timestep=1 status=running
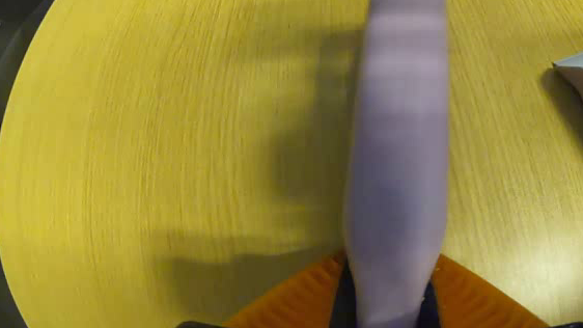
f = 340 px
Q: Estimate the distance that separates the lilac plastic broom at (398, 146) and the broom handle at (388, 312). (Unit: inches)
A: Approximately 2.6 in.
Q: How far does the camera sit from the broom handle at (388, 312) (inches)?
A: Approximately 3.9 in.
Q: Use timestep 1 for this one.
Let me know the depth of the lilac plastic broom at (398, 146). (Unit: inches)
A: Approximately 4.2 in.
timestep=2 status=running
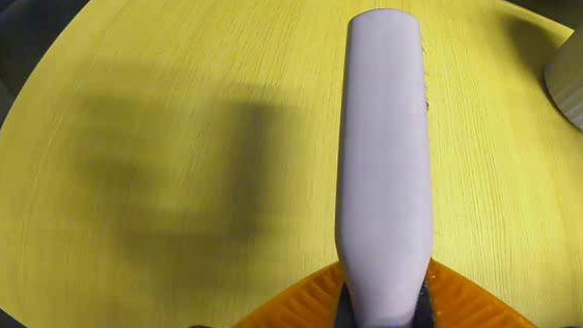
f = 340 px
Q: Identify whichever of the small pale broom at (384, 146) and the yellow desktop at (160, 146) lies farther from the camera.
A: The yellow desktop.
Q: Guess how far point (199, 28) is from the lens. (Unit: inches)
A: Approximately 14.4 in.
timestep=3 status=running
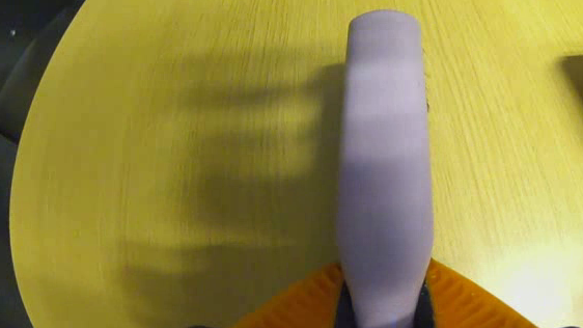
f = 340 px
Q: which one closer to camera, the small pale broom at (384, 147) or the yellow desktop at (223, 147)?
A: The small pale broom.
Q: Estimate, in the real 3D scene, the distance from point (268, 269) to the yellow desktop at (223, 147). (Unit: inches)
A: Approximately 3.5 in.
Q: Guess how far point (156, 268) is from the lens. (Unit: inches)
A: Approximately 7.9 in.
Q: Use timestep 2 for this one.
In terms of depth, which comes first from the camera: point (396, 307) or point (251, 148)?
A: Point (396, 307).
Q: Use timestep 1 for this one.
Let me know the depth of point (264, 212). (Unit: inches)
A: Approximately 6.7 in.
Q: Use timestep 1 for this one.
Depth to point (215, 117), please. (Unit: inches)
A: Approximately 7.6 in.
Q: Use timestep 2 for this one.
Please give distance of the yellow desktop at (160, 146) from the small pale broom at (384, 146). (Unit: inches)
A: Approximately 9.7 in.
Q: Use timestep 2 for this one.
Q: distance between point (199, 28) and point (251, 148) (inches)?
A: Approximately 7.5 in.
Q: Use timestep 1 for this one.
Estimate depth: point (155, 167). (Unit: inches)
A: Approximately 7.7 in.
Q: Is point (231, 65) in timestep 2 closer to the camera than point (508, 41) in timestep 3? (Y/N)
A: N.
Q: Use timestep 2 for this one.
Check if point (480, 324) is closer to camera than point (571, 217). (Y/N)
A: Y.
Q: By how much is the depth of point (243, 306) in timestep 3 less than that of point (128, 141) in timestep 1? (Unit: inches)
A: 1.2 in.
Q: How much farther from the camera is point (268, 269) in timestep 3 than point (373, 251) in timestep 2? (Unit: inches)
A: 3.0 in.
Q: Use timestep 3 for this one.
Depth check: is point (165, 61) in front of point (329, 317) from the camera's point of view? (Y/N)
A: N.
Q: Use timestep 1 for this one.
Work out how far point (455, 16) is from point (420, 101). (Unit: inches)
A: Approximately 4.4 in.
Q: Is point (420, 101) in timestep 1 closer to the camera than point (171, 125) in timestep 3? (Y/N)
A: Y.
